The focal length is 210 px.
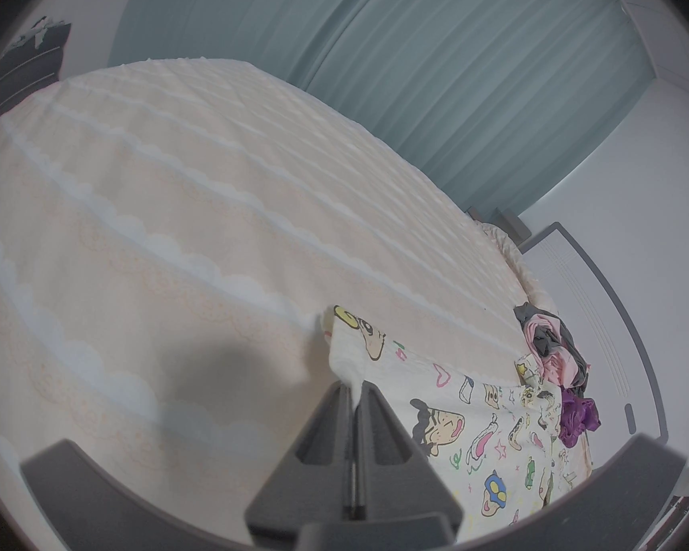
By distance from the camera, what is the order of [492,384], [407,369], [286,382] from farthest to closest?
1. [492,384]
2. [407,369]
3. [286,382]

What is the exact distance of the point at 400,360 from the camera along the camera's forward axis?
143mm

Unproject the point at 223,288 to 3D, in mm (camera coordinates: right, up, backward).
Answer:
(-70, -7, -112)

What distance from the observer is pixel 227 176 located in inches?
6.47

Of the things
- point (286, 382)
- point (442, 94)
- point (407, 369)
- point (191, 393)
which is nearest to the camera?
point (191, 393)

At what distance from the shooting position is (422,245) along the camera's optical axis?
0.33m

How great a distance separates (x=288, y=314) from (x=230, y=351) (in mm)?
41

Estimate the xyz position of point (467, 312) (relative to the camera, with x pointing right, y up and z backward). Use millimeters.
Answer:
(189, -57, -288)

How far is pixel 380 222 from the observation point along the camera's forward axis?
283 millimetres

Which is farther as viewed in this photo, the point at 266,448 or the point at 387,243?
the point at 387,243

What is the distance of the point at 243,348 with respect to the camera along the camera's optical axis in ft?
0.33

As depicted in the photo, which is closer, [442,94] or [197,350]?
[197,350]

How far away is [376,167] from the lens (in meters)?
0.46

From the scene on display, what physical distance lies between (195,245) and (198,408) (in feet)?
0.31

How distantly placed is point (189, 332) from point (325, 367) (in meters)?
0.08

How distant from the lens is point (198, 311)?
97 mm

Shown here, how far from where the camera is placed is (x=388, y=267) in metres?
0.23

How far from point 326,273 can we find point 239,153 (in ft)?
0.55

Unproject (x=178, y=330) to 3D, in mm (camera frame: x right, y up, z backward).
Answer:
(-83, -27, -85)

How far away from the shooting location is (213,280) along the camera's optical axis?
11.1cm

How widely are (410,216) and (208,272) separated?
357 millimetres

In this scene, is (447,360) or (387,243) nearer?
(447,360)

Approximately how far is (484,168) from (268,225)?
1488mm
